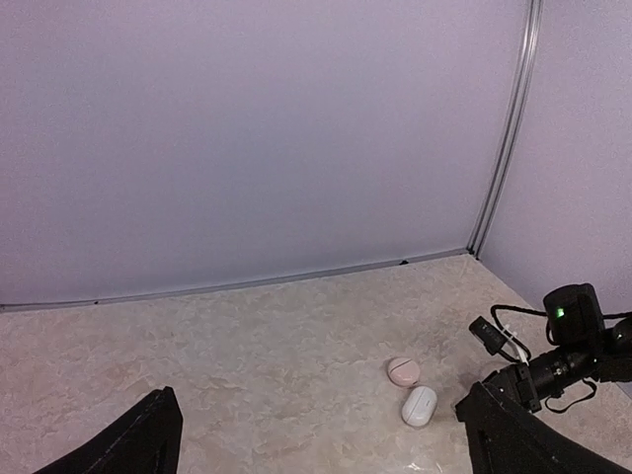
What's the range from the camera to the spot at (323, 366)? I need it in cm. Approximately 49.0 centimetres.
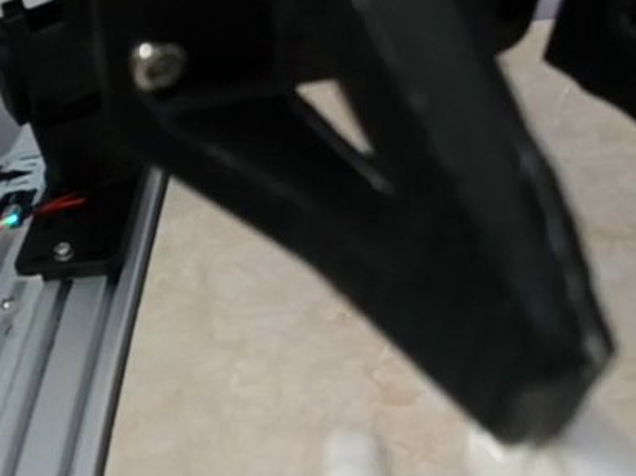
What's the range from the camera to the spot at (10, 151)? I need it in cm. Approximately 63.1 centimetres.
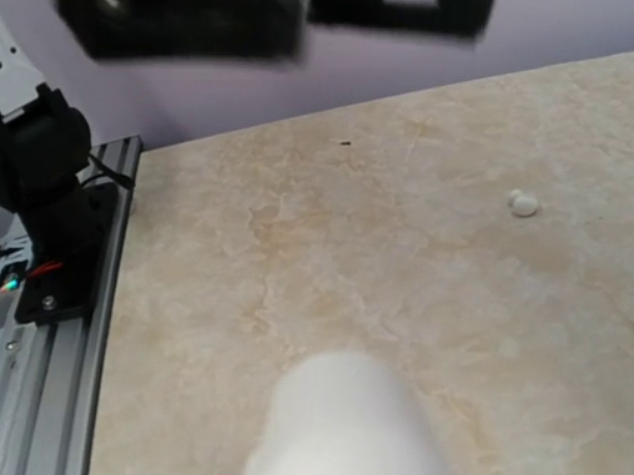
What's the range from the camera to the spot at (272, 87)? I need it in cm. Approximately 74.2 centimetres.
